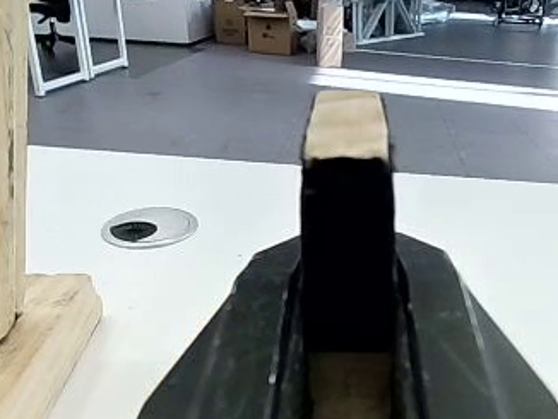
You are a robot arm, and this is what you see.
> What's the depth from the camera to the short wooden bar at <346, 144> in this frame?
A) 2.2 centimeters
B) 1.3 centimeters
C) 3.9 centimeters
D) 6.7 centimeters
D) 6.7 centimeters
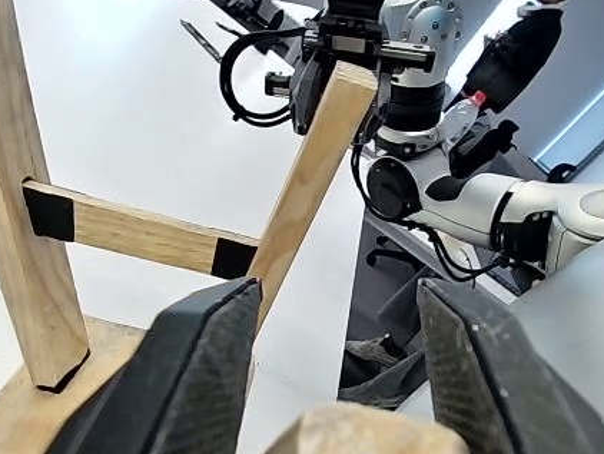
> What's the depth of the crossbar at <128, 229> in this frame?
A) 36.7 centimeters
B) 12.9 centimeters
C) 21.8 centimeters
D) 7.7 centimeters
C) 21.8 centimeters
